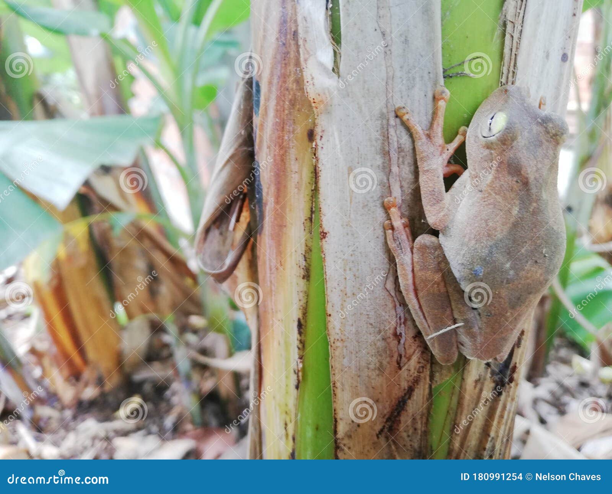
### Next: overall length of the tree frog. Answer in a sentence.
Lengthwise, the tree frog comes in at around 7.7 centimetres.

### The dry banana leaf sheath located at (229, 193) and the tree frog located at (482, 225): distance? Answer in a sentence.
The distance from the dry banana leaf sheath located at (229, 193) to the tree frog located at (482, 225) is 8.0 centimetres.

